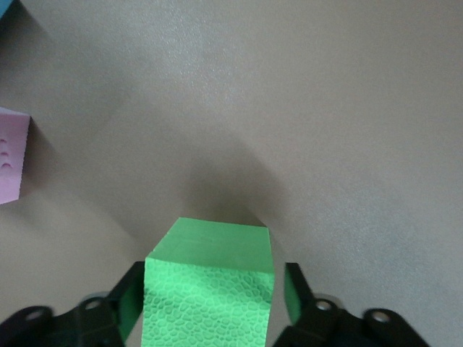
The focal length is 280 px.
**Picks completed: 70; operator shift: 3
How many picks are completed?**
70 picks

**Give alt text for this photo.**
A robot gripper's black fingers on either side of a green block, with a pink block partly in view.

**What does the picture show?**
A green textured block sits between two black gripper fingers above a plain grey-beige surface, with part of a pink block at the left edge and a bit of something blue in the top left corner.

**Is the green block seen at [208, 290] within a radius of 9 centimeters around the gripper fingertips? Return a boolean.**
true

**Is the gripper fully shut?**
No, its fingers are apart

